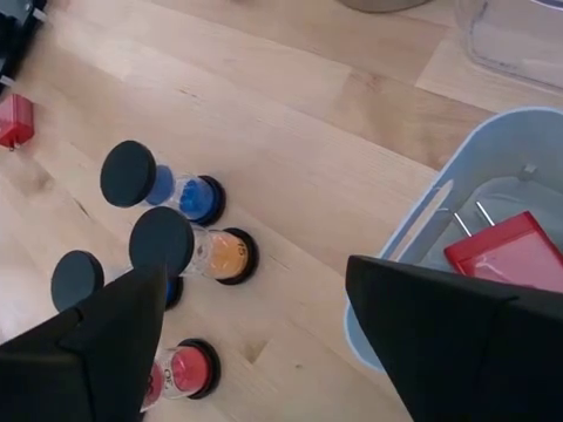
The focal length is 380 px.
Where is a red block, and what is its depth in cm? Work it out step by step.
Location: (14, 118)
Edge pixels: (14, 94), (14, 147)
Apparent size = 147 - 94 = 53 px
True size ~ 6.9 cm
Distance = focal length * true size / apparent size = 380 * 6.9 / 53 = 49.5 cm
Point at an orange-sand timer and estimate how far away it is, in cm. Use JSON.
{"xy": [216, 253], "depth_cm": 26.9}
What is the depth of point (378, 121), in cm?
27.6
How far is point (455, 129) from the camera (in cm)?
24.9
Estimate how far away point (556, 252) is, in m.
0.19
